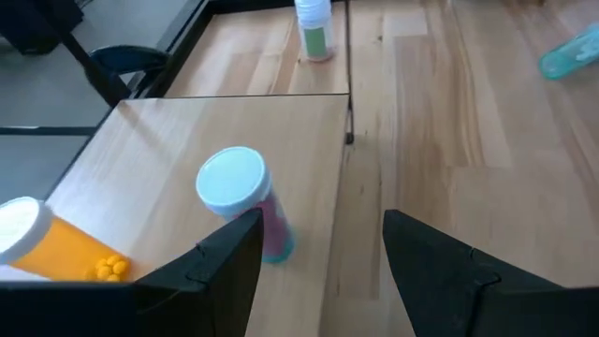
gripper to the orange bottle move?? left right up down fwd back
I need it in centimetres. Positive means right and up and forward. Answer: [-11.4, -1.6, 0.8]
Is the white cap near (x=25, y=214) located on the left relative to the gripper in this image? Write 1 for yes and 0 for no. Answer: 1
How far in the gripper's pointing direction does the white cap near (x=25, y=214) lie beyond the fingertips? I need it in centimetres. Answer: 0.9
